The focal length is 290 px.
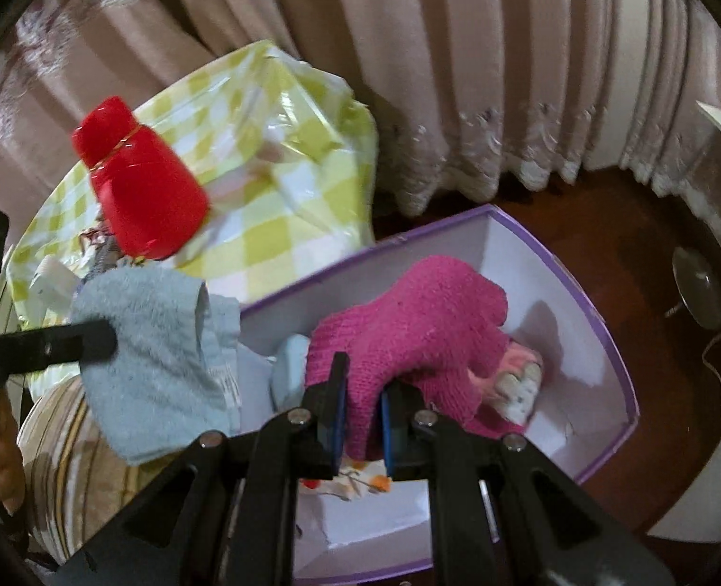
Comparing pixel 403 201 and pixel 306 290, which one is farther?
pixel 403 201

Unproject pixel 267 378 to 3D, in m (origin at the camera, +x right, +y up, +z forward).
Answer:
(-0.101, -0.093, 0.297)

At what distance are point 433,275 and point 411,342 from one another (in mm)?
45

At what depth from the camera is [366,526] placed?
0.227 m

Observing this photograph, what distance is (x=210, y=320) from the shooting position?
0.127m

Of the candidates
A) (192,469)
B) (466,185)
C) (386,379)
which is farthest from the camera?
(466,185)

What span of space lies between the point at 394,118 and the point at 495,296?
67.0 centimetres

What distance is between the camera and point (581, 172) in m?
0.988

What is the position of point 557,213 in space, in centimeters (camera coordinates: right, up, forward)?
(77.4, 31.0, 92.8)

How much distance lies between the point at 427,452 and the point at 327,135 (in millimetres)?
346

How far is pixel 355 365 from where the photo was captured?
10.7 cm

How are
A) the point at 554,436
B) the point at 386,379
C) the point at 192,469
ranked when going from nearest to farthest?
the point at 192,469 < the point at 386,379 < the point at 554,436

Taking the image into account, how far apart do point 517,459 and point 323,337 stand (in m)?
0.103

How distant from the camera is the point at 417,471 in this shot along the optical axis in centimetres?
6.7

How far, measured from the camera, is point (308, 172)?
1.036ft

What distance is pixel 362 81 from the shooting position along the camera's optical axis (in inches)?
23.26

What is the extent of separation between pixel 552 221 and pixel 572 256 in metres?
0.165

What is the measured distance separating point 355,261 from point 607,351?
0.232 m

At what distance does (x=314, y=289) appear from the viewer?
0.864 feet

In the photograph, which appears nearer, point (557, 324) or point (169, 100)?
point (557, 324)

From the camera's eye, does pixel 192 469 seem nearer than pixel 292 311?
Yes

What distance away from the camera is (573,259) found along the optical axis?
832 mm

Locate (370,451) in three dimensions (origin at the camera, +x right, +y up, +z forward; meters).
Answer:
(0.004, -0.059, 0.098)
